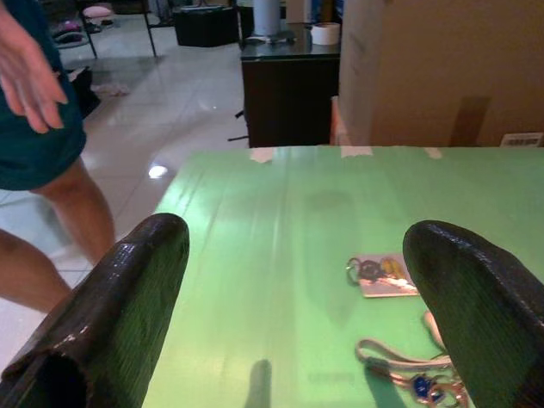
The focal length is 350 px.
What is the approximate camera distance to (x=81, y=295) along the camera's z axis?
6.3 cm

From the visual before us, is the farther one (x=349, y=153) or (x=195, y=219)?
(x=349, y=153)

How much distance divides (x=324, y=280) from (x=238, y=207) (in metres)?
0.151

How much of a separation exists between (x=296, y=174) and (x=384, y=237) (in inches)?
6.19

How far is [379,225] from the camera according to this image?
0.386 metres

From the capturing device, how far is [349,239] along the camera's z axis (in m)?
0.369

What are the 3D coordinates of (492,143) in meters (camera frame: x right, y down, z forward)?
(0.378, -0.104, 0.592)

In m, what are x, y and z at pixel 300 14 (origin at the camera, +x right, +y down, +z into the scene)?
(0.092, -0.605, 1.110)

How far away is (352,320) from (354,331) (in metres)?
0.010

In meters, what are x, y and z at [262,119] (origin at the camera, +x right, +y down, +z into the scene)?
(-0.024, -0.236, 0.977)

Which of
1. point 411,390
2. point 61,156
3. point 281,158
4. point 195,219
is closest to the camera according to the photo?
point 411,390

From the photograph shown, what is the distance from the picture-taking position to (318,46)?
92.1 centimetres

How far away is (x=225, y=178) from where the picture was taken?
48.3 centimetres

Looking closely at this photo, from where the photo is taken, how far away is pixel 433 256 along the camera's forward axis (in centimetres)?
8.8

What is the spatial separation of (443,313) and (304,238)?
29.1 cm

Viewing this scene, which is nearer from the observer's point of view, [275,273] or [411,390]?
[411,390]

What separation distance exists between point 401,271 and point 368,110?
0.348m

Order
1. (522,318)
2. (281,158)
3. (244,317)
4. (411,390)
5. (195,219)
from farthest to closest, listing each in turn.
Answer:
(281,158), (195,219), (244,317), (411,390), (522,318)

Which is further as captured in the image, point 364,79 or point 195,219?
point 364,79

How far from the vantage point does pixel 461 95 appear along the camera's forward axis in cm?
54.8

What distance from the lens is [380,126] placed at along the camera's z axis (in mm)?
586

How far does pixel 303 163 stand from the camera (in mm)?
501

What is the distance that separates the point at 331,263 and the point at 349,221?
0.070m
